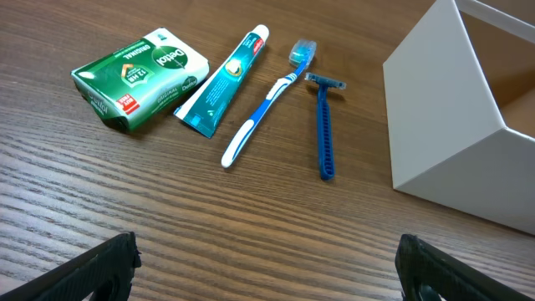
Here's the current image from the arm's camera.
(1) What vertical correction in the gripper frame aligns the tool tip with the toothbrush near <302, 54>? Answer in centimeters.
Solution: 3.7 up
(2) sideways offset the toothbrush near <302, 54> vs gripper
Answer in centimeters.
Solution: 3.7 right
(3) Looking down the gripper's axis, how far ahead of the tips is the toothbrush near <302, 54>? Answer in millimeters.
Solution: 241
